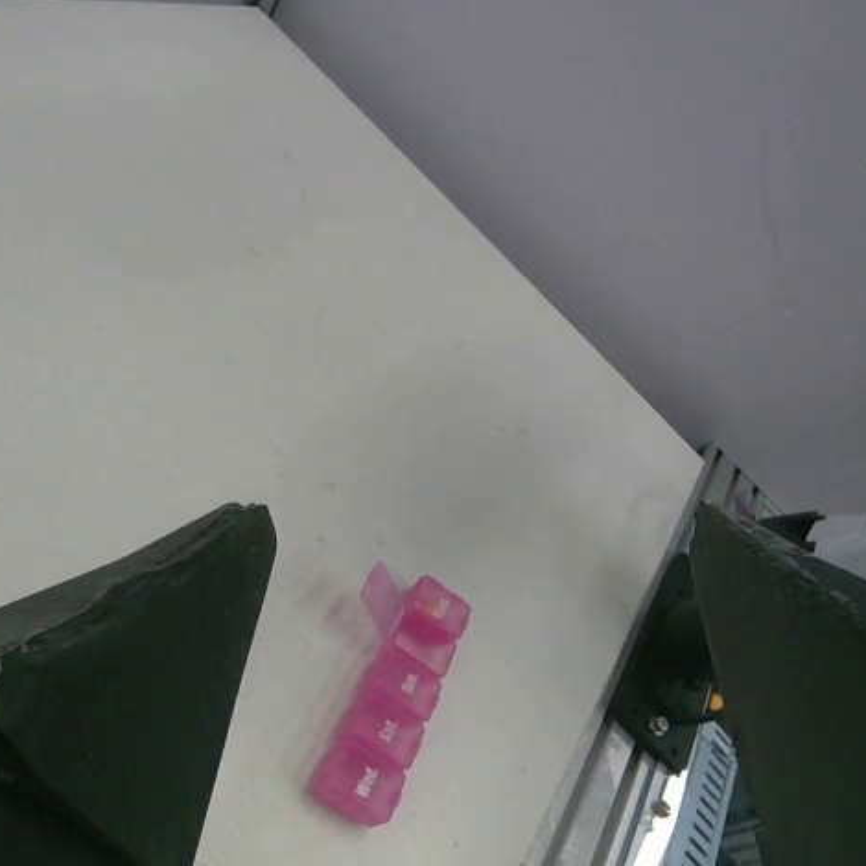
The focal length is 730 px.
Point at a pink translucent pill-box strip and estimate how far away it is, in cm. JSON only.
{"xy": [358, 778], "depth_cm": 35.1}
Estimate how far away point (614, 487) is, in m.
0.652
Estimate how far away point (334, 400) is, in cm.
51.8
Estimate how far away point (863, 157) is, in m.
0.634
